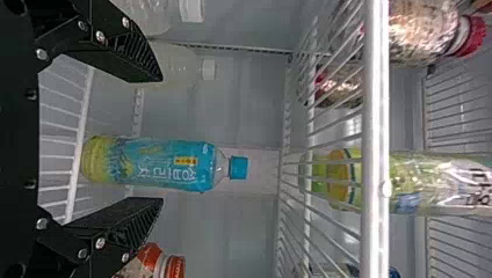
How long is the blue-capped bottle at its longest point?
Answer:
20.2 cm
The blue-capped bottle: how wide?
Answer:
5.5 cm
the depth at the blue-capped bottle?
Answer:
30.3 cm
